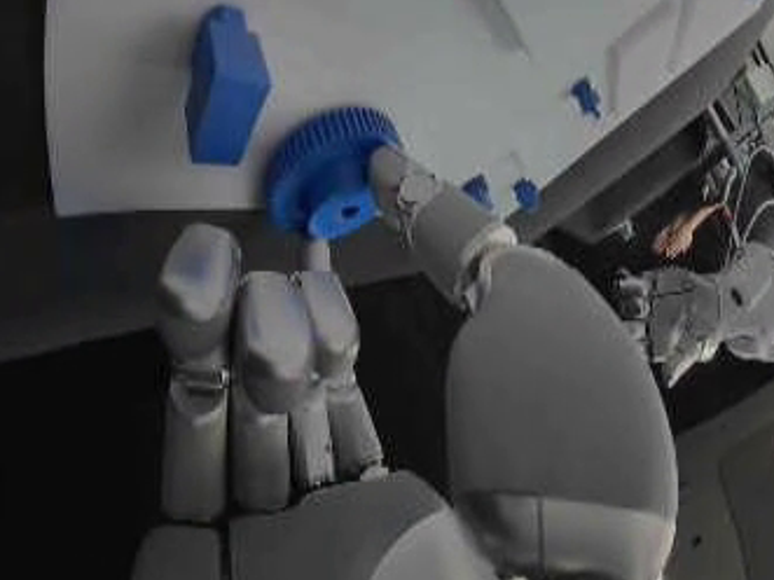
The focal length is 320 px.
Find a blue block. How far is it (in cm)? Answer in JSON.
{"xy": [232, 83], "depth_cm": 5.2}
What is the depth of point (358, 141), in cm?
10.8
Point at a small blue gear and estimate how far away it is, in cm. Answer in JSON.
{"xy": [316, 183], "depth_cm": 11.1}
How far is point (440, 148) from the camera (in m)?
0.167
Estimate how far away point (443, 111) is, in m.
0.138
